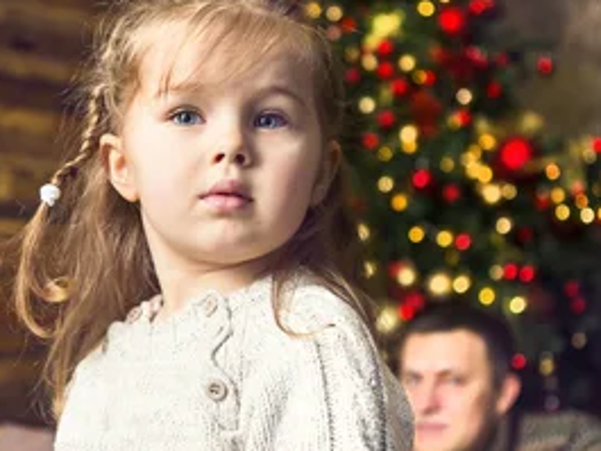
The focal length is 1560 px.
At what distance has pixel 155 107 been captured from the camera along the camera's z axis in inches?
57.5

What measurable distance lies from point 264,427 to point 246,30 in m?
0.37

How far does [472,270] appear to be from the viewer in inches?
221

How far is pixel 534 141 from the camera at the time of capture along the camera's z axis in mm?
5525

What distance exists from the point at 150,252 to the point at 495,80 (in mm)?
4429

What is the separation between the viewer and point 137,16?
157 cm

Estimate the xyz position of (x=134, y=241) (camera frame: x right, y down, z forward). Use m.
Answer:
(-0.18, 0.02, 1.68)

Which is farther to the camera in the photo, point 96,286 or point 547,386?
point 547,386

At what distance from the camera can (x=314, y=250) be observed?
5.13 feet

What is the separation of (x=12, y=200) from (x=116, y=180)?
14.5 ft

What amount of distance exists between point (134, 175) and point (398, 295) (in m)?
4.14

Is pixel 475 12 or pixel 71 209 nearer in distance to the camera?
pixel 71 209

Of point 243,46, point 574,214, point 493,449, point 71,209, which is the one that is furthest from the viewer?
point 574,214

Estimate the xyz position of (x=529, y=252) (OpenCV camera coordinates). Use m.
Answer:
(0.82, 0.10, 5.61)

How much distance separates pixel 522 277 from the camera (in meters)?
5.50

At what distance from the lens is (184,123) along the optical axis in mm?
1455

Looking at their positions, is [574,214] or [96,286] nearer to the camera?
[96,286]

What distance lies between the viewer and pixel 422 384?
11.1 feet

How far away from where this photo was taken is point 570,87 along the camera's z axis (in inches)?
252

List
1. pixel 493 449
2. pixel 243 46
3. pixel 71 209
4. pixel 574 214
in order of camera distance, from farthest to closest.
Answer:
pixel 574 214 → pixel 493 449 → pixel 71 209 → pixel 243 46

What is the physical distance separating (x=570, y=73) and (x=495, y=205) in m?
1.10

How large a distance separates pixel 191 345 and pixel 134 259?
0.25 metres

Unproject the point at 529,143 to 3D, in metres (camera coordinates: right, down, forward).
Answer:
(0.80, -0.29, 5.49)
